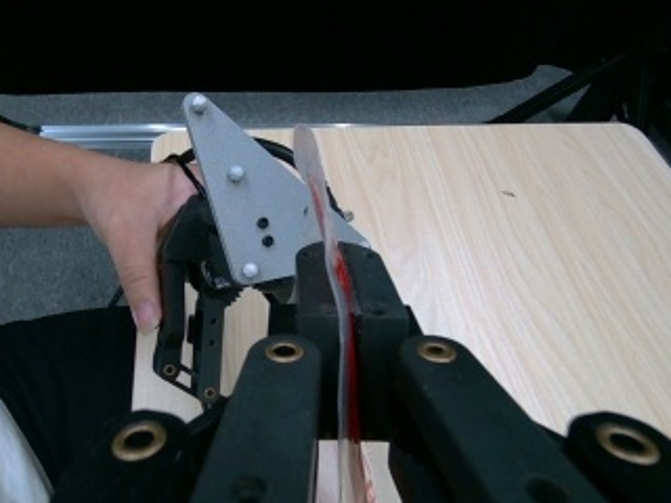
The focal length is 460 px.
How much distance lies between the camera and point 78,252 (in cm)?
108.2

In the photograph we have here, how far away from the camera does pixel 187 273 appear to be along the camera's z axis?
0.691 ft

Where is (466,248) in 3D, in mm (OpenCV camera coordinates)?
(125, -3, 453)

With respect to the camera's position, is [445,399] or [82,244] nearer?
[445,399]

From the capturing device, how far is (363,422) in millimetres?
84

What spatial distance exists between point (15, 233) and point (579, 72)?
1590mm

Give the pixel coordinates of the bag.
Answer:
(323, 225)

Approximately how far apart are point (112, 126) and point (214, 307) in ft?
4.15

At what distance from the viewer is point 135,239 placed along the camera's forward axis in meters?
0.22

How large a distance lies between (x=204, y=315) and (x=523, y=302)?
31.7 centimetres

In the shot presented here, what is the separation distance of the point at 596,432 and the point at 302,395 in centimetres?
3.8

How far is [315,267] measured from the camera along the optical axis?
104 millimetres

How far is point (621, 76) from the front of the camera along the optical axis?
4.391 feet

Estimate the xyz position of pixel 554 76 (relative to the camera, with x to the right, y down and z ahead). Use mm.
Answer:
(734, -592, 1602)

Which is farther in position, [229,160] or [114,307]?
[114,307]

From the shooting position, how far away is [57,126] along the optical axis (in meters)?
1.23

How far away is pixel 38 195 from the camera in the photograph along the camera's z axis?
25.9 cm

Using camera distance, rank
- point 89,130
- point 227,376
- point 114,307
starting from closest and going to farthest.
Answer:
point 227,376, point 114,307, point 89,130
